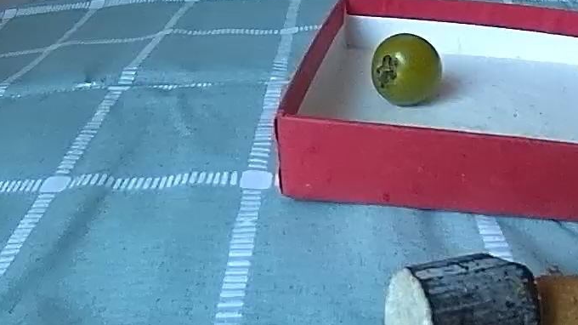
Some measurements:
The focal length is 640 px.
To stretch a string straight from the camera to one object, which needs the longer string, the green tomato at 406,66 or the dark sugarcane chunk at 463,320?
the green tomato
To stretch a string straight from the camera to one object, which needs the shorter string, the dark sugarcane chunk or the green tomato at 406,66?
the dark sugarcane chunk
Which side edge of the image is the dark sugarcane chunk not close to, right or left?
left
